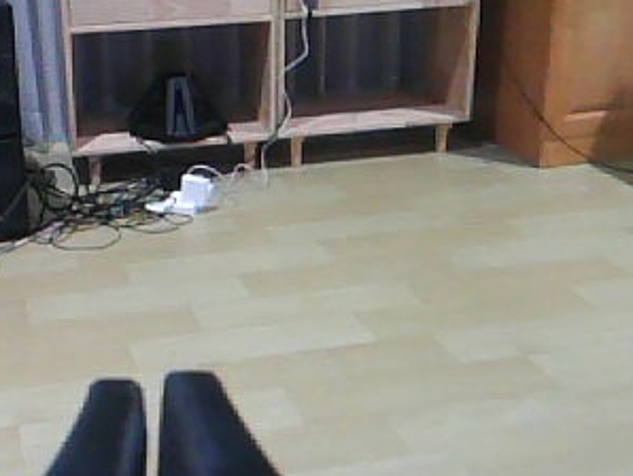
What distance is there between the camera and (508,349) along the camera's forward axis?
6.907 feet

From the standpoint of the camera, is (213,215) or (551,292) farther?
(213,215)

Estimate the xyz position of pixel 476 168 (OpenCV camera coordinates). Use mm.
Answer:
(443, -196, 3061)

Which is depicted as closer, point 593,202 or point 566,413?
point 566,413

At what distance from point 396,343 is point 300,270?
36.2 centimetres

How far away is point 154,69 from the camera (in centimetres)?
308.5

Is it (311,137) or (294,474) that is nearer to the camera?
(294,474)

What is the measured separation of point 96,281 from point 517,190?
1203 millimetres

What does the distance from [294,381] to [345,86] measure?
1.552 m

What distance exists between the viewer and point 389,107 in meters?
3.205

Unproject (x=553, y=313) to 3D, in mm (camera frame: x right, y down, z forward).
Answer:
(472, 151, 2260)

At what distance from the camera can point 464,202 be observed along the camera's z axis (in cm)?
282.6

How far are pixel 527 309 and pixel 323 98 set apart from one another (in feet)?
3.995

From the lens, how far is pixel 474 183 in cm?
294.9

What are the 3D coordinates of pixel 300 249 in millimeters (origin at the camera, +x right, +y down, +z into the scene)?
(-38, 28, 2512)

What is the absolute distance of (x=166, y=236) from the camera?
2.555 metres

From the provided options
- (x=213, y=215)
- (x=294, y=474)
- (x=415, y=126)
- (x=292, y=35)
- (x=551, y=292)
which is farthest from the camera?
(x=415, y=126)

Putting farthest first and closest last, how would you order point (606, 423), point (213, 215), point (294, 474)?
point (213, 215), point (606, 423), point (294, 474)

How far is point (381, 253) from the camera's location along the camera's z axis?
98.42 inches

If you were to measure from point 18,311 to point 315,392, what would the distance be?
67.4 cm

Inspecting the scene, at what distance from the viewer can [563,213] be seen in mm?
2762

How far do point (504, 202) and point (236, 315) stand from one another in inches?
37.29

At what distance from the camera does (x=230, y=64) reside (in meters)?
3.154
